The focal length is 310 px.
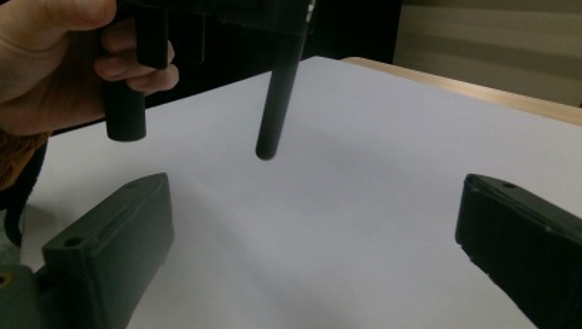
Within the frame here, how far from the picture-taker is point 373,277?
7.88 inches

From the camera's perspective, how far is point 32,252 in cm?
24.5

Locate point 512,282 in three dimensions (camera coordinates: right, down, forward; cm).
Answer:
(5.4, 2.9, 7.5)

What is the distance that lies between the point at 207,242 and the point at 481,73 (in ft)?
5.01

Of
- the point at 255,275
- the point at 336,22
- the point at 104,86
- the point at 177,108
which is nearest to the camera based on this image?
the point at 104,86

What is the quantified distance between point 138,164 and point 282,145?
161 millimetres

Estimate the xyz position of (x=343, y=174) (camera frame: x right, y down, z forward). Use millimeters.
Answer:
(49, 9, 291)

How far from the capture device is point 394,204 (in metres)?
0.25

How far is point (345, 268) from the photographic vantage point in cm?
20.7

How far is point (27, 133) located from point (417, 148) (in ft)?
1.03

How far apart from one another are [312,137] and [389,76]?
21.1cm

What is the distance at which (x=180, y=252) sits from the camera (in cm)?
23.2

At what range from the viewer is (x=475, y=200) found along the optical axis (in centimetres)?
8.5

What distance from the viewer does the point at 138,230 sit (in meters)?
0.07

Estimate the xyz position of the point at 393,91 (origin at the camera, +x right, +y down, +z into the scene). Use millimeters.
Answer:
(143, -102, 435)

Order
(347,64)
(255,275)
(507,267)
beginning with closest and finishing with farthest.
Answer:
(507,267), (255,275), (347,64)

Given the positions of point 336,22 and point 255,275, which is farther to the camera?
point 336,22

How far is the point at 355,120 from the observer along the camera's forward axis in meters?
0.38

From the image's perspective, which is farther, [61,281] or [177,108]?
[177,108]

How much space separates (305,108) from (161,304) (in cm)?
29.3

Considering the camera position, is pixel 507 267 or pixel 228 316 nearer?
pixel 507 267

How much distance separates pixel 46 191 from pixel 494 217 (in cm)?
38.4

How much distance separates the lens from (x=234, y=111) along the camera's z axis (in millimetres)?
431
